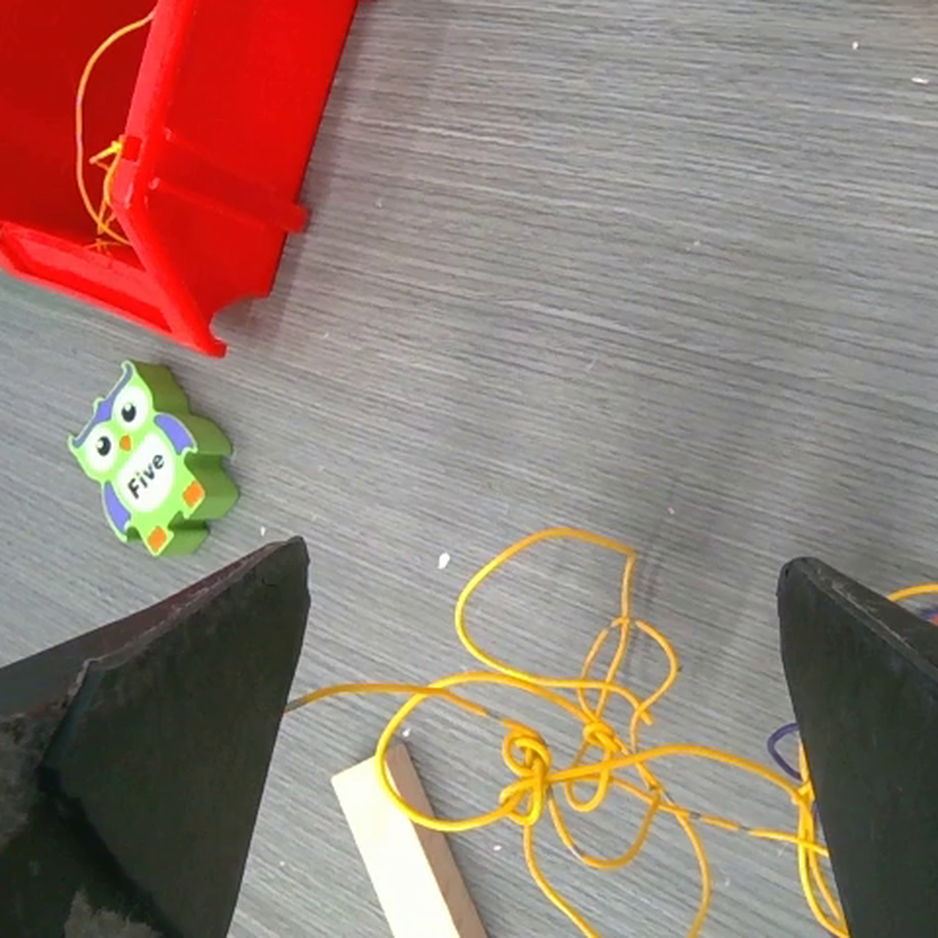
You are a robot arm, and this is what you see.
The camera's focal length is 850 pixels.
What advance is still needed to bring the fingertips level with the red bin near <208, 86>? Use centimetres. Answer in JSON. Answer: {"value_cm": 17.6}
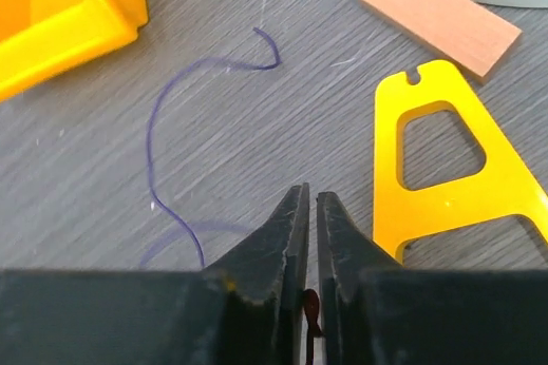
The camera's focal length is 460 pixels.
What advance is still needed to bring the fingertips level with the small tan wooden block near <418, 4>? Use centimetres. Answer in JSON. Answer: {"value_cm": 9.7}
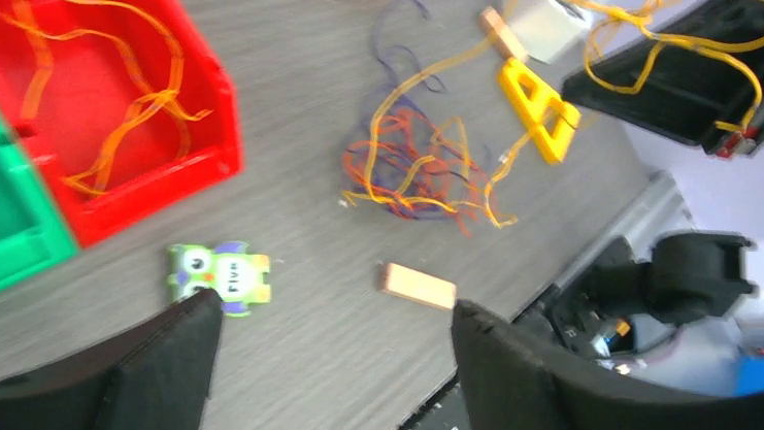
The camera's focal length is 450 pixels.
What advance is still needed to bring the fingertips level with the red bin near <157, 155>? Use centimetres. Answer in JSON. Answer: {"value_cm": 18.0}
